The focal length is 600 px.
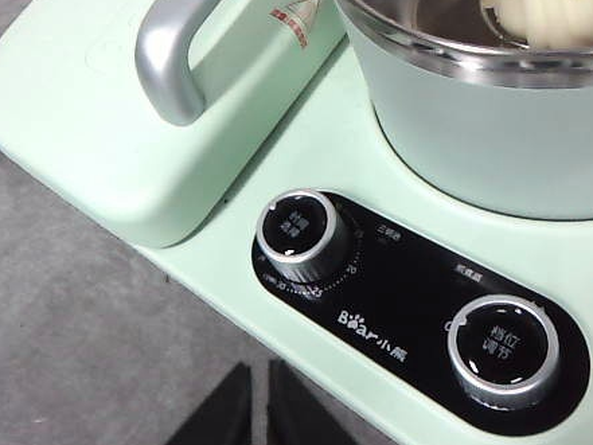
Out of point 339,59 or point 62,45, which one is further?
point 62,45

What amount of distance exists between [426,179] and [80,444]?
0.718 feet

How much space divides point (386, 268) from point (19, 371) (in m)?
0.228

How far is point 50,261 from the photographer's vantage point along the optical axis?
369 millimetres

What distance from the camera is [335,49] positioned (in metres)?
0.295

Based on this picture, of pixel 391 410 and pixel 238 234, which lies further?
pixel 238 234

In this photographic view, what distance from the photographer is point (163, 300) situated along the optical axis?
0.331 metres

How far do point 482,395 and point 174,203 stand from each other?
5.54 inches

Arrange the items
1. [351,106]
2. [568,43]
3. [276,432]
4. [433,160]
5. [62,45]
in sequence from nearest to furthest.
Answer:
1. [276,432]
2. [568,43]
3. [433,160]
4. [351,106]
5. [62,45]

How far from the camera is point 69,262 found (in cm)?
36.3

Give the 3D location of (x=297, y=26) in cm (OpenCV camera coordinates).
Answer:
(0.0, -8.6, 26.9)

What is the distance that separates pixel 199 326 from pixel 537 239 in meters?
0.172

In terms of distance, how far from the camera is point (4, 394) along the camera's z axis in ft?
1.095

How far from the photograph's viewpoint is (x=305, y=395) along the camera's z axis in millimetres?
104

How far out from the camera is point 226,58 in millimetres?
263

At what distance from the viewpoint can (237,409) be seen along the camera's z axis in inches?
3.86

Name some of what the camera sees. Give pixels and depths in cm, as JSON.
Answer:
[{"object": "steamer", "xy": [515, 118], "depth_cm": 18.0}]

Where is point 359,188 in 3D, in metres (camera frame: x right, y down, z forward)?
(0.027, -0.014, 0.259)
